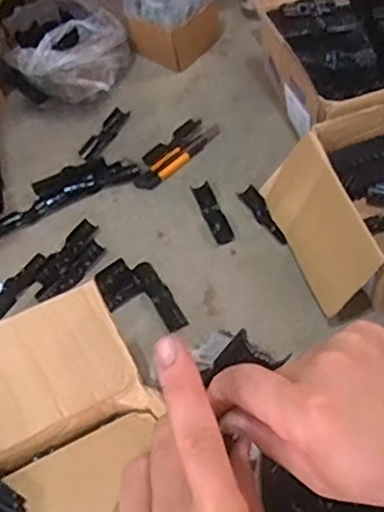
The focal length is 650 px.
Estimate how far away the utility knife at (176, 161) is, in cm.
111.9
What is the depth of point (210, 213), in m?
1.03
